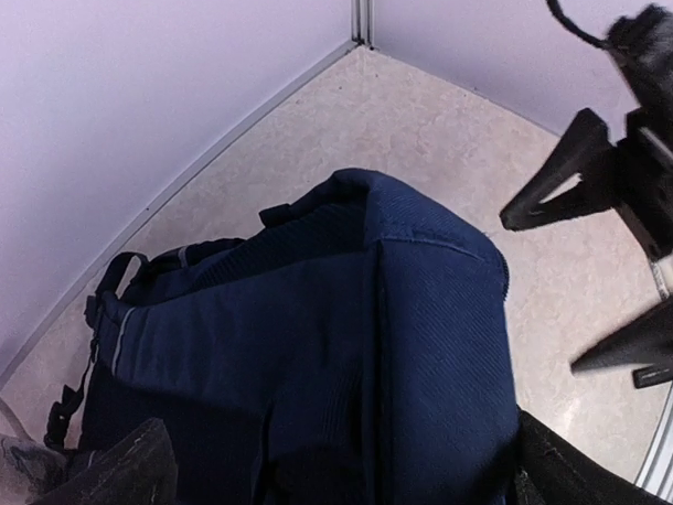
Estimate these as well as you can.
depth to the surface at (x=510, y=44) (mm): 546
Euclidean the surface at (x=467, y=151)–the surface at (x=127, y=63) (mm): 469
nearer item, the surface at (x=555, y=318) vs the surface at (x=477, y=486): surface at (x=477, y=486)
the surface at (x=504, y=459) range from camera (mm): 80
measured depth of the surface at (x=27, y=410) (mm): 372
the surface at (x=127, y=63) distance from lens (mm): 376
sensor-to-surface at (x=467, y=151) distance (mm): 532
